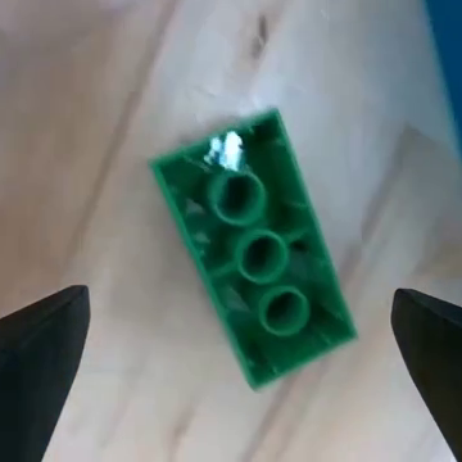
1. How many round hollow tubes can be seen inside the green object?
There are three round hollow tubes inside it.
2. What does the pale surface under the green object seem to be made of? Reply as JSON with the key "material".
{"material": "wood"}
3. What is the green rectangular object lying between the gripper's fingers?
It is a toy building brick, lying with its hollow underside facing up.
